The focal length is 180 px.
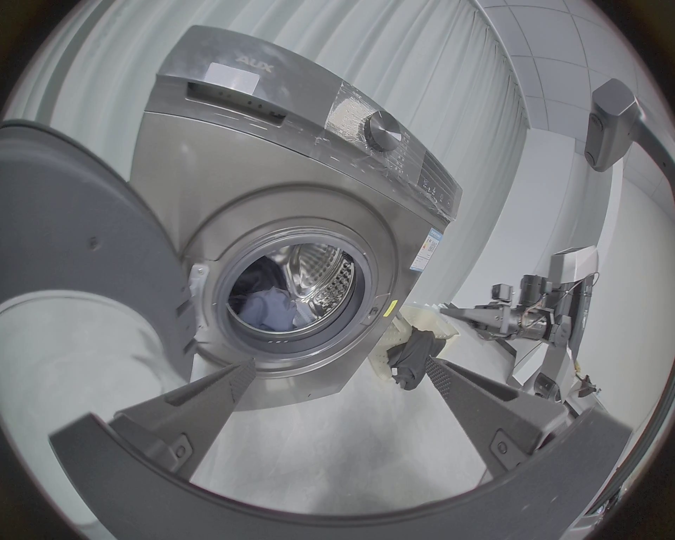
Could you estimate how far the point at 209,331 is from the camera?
283 mm

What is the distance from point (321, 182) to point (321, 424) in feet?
2.45

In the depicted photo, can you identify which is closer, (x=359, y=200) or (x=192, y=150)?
(x=192, y=150)

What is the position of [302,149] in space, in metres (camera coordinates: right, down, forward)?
(-0.044, -0.150, 0.201)

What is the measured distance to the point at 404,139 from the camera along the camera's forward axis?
252mm

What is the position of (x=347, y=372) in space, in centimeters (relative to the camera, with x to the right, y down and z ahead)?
(3.6, 36.4, 58.9)

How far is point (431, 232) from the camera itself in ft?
1.30

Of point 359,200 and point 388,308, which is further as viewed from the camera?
point 388,308

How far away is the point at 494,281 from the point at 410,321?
1711 mm

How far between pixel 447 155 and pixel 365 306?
1.23 metres

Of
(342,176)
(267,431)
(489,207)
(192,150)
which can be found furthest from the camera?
(489,207)

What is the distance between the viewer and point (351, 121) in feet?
0.66

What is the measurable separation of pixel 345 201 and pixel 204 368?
0.43 metres

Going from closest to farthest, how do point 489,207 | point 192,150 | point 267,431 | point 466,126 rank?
point 192,150
point 267,431
point 466,126
point 489,207

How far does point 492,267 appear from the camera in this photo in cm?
184.5

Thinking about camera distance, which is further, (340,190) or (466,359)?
(466,359)

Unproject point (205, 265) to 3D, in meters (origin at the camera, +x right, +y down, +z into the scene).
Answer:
(-0.193, -0.005, 0.231)

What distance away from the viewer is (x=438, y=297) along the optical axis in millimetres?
2017

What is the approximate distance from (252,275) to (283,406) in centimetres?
49.3

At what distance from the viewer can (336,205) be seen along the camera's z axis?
27.5 centimetres

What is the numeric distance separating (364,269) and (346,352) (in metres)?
0.28

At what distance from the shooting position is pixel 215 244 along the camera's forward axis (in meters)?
0.23

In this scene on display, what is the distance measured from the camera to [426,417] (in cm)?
67.6
